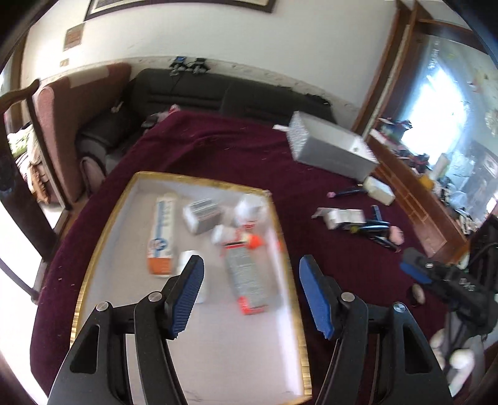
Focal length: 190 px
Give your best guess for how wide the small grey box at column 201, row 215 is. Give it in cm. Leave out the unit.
5.3
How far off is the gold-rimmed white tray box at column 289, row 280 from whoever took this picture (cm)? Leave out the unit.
21.4
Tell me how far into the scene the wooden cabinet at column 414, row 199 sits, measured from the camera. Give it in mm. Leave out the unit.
852
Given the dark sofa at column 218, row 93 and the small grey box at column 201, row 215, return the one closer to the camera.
small grey box
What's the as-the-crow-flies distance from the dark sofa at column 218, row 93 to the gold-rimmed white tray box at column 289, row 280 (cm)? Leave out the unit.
145.1
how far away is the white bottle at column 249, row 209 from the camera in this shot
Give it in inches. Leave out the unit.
10.3
